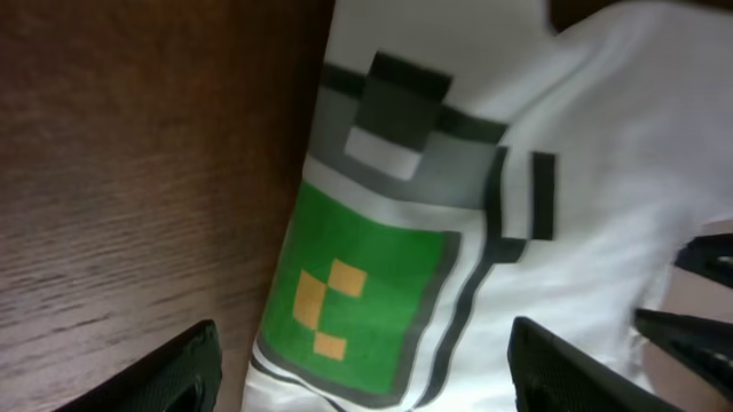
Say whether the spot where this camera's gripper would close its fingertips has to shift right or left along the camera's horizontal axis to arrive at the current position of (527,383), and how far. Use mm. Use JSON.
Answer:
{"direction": "right", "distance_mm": 38}

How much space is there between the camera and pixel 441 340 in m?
0.165

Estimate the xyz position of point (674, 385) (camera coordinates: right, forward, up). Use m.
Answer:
(0.217, 0.262, -0.127)

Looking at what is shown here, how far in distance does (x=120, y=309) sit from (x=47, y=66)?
81 mm

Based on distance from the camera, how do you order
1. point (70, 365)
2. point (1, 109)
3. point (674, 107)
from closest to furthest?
point (1, 109) < point (70, 365) < point (674, 107)

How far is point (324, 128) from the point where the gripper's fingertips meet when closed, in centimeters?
5.8

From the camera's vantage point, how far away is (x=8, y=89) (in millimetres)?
98

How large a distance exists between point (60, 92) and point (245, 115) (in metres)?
0.049

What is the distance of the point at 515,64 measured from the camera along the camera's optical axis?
117mm

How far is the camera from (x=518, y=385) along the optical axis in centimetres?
9.0

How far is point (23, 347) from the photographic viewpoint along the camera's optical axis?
0.126 metres

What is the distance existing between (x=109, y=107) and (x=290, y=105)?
0.167ft

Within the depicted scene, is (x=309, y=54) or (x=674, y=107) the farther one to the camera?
(x=674, y=107)

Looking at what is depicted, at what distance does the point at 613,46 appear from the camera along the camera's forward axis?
0.440 feet

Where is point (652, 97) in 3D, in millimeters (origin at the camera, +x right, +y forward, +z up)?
(117, 152, 45)

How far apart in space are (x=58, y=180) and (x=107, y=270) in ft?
0.108

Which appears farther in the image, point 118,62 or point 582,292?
point 582,292

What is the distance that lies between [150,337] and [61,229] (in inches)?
1.96

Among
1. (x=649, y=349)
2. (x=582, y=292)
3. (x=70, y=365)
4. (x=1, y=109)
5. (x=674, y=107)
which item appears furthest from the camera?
(x=649, y=349)

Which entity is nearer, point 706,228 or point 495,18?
point 495,18

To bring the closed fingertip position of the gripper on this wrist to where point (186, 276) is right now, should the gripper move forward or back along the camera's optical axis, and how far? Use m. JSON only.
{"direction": "forward", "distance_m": 0.037}

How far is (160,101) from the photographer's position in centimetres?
10.8

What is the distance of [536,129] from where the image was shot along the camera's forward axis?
5.46 inches

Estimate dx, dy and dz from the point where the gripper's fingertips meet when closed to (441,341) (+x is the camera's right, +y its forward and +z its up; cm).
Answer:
(3.3, 7.0, -2.6)

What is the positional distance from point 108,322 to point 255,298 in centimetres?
5.1

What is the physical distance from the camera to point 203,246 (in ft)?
0.425

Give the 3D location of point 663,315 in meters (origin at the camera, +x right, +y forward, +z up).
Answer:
(0.135, 0.168, -0.050)
